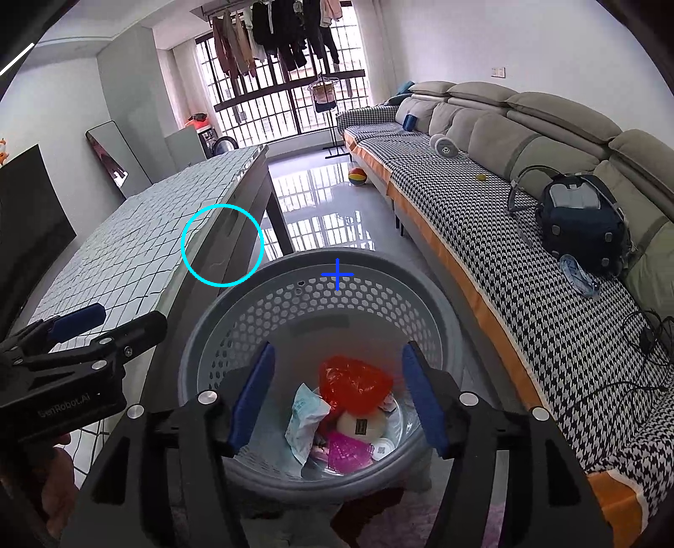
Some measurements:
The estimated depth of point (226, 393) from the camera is 78 mm.
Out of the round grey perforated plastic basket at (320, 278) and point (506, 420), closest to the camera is point (506, 420).
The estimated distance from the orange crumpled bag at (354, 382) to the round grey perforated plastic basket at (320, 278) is 153 mm.
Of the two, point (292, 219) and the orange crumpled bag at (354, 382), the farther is point (292, 219).
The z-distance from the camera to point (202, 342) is 246 mm.
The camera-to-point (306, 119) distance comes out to 3301 mm.
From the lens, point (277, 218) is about 1064 mm away.
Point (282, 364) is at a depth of 366 mm.
